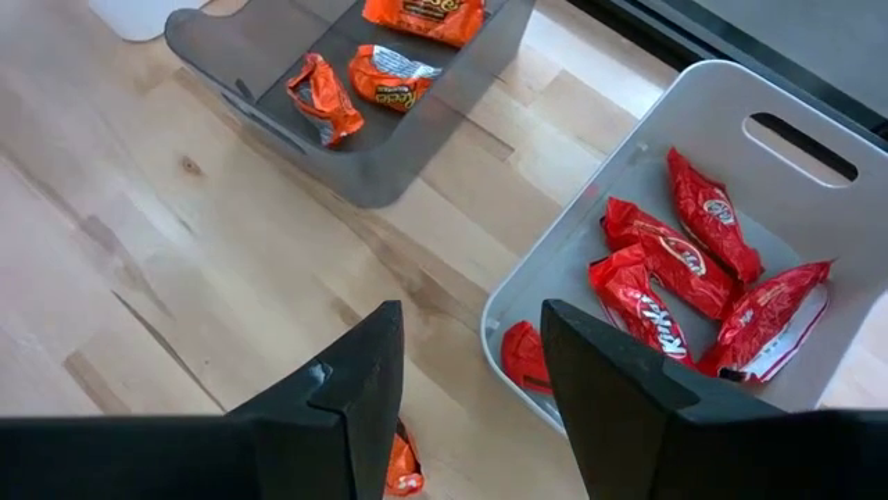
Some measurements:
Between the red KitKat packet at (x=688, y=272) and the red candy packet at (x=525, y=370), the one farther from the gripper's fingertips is the red KitKat packet.
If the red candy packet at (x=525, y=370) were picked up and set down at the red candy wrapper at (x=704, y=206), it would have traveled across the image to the right.
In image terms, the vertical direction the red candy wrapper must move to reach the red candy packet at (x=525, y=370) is down.
